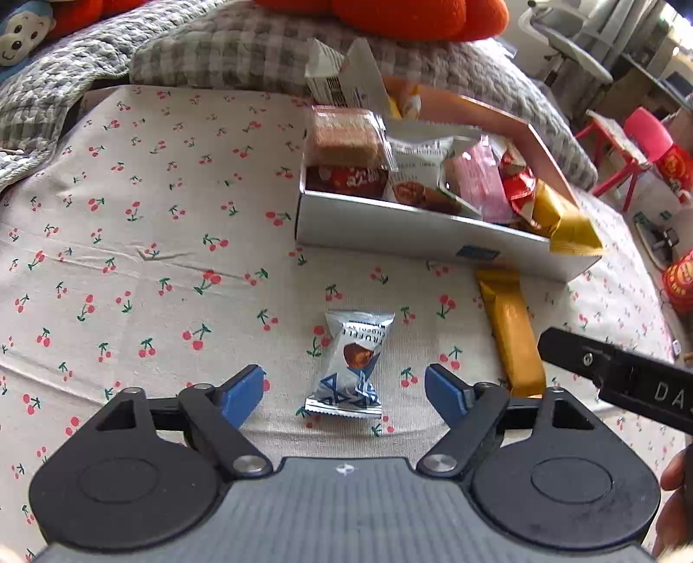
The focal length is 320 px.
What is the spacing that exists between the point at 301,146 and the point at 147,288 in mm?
169

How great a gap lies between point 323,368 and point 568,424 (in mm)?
127

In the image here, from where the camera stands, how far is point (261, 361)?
0.555 feet

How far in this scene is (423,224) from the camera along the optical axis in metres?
0.187

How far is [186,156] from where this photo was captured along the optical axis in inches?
8.97

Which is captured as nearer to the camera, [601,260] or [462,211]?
[462,211]

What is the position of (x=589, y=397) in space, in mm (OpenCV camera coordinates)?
(201, 84, 197)

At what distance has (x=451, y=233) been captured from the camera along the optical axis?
0.193 m

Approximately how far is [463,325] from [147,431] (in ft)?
0.620

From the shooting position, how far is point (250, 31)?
24.2cm

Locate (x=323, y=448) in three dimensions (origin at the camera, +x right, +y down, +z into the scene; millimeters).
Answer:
(-10, 79, 154)

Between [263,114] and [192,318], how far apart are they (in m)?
0.207

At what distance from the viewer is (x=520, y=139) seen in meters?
0.308

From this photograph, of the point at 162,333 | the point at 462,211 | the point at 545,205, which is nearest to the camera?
the point at 162,333

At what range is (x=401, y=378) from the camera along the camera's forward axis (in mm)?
180

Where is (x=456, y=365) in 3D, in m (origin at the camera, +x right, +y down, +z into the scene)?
(0.070, 0.043, 0.188)

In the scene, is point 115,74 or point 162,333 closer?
point 162,333

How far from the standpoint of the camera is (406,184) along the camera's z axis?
0.184 m

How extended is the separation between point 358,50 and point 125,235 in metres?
0.199

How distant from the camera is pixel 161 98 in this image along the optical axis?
0.830ft

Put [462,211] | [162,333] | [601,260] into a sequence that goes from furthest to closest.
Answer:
[601,260]
[462,211]
[162,333]

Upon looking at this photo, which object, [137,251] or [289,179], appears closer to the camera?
[137,251]

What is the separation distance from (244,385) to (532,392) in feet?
0.578
